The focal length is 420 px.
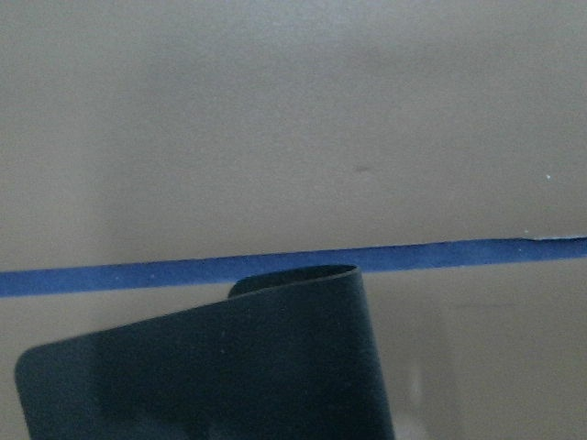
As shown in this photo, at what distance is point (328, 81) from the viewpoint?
170mm

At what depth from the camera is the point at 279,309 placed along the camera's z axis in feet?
0.499

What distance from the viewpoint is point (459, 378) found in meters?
0.171

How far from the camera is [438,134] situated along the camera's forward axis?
0.558ft

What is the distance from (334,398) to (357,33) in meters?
0.140

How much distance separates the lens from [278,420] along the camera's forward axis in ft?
0.475

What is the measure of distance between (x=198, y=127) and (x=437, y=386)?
142 millimetres

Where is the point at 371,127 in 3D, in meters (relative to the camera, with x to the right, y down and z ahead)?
(0.031, -0.036, 0.170)

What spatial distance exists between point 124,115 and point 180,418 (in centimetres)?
11.7

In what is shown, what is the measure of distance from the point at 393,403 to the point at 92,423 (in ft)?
0.380

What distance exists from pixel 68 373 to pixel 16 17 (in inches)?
5.61

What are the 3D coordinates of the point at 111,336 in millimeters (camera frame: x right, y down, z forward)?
(-70, 45, 162)

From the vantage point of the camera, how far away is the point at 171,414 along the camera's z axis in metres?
0.151

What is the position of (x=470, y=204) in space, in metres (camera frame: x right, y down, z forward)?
(0.071, -0.006, 0.170)

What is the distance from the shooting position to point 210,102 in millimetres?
170

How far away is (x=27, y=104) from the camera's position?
0.169 metres

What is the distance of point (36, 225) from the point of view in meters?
0.170

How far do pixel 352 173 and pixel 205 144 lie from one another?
6.0cm
